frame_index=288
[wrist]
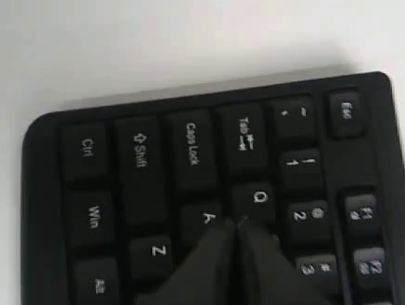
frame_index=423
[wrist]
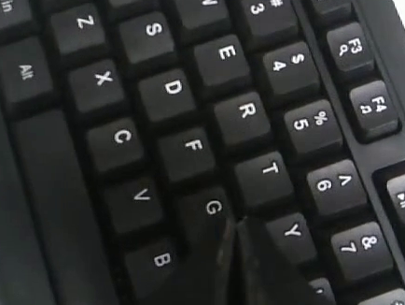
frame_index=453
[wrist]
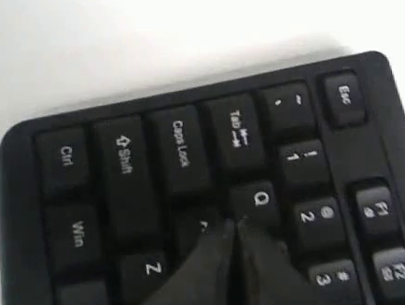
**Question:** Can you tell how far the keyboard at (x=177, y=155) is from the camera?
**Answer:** 15.3 cm

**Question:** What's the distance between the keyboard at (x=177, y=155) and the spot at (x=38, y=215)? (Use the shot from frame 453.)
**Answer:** 4.9 cm

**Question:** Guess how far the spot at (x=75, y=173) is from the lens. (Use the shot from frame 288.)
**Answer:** 17.0 cm

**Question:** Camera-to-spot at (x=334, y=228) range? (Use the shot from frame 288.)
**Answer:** 16.4 cm

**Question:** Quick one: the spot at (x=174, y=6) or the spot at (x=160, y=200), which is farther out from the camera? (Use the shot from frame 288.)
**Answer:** The spot at (x=174, y=6)

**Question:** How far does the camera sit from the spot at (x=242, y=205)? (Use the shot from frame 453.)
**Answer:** 14.9 cm

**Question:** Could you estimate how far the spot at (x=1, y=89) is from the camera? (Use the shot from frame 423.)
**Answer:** 14.5 cm

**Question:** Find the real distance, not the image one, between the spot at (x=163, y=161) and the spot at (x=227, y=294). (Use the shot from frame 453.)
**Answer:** 7.5 cm

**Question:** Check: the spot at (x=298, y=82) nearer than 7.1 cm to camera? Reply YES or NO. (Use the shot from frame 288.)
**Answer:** NO

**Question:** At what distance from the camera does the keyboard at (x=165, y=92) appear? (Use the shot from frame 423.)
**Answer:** 14.0 cm

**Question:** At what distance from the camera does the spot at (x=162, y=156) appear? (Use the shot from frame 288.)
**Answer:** 16.9 cm

